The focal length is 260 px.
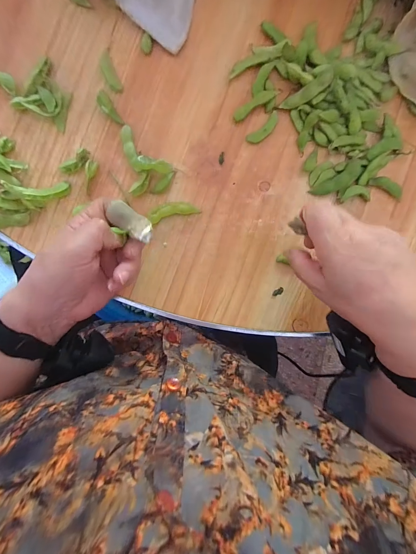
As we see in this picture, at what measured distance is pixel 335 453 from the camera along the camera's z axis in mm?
213

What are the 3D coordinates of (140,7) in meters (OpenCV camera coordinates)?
(-0.069, -0.274, 0.262)

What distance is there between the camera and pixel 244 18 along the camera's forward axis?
0.930 ft

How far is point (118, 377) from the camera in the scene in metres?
0.256

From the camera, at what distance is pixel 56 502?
156 mm

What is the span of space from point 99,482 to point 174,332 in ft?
0.536

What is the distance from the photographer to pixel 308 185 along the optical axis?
29.7cm

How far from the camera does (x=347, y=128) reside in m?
0.291

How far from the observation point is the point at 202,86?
0.935ft

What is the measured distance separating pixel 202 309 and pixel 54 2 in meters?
0.359

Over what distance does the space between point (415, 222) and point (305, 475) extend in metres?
0.299

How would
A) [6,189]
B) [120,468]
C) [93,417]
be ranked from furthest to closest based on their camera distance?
[6,189] → [93,417] → [120,468]

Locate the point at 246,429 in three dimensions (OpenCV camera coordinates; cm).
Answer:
(3.4, 13.3, 22.5)

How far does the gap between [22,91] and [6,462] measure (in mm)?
333

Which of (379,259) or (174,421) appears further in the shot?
(174,421)

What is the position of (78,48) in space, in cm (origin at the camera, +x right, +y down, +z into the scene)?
(-13.7, -24.3, 27.3)

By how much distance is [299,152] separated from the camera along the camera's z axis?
0.295 metres

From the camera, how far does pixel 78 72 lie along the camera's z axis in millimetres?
274

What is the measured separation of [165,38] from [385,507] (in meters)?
0.462

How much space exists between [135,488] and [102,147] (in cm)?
30.7

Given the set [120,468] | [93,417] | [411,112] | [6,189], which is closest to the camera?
[120,468]

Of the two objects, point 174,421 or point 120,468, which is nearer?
point 120,468

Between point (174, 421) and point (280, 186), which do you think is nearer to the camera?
point (174, 421)
